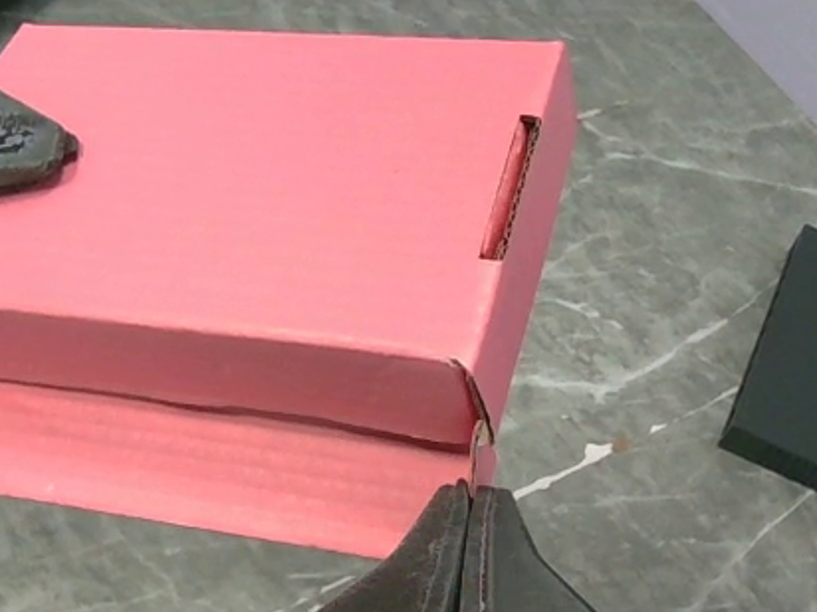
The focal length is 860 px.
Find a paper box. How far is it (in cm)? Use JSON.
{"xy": [217, 323], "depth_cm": 14.2}
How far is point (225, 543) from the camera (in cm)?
40.7
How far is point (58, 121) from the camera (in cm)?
16.8
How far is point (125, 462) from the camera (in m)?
0.164
